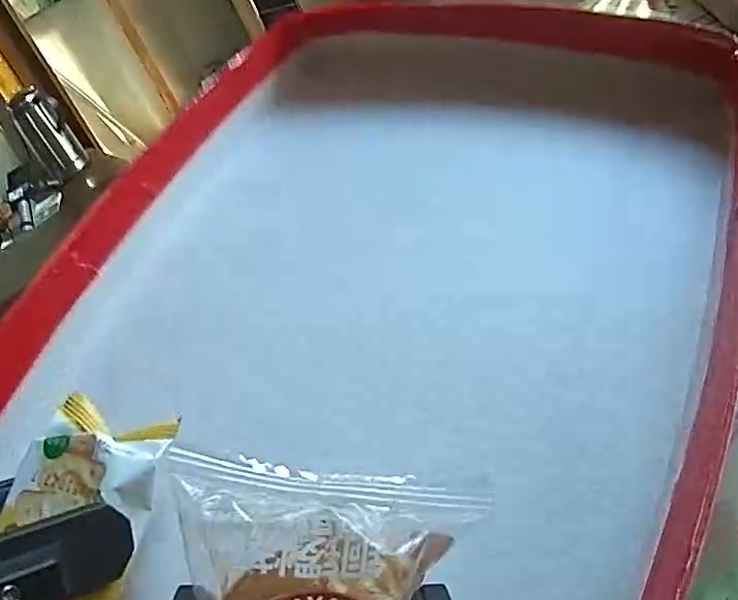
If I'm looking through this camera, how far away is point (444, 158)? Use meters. 0.205 meters
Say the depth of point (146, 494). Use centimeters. 14.1 centimeters
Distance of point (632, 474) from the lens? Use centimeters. 12.8 centimeters
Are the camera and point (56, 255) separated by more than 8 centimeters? yes
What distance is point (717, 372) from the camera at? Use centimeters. 12.7 centimeters
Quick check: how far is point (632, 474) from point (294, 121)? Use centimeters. 17.2 centimeters
